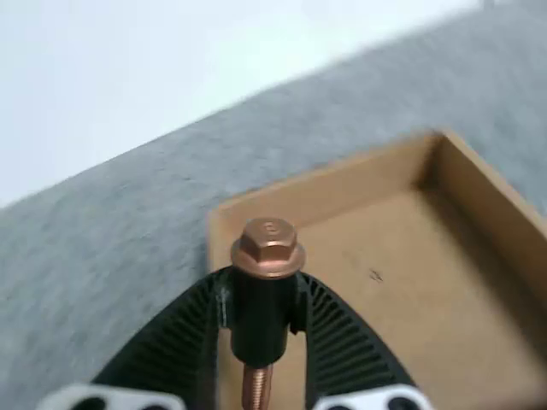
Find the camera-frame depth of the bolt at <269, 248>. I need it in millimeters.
About 106 millimeters.

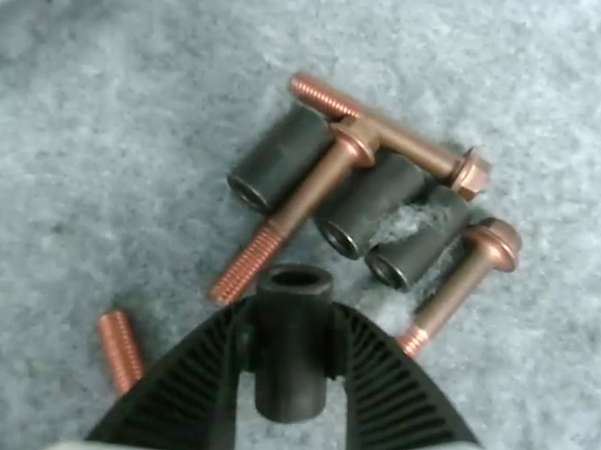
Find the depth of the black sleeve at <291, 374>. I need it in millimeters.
About 110 millimeters.

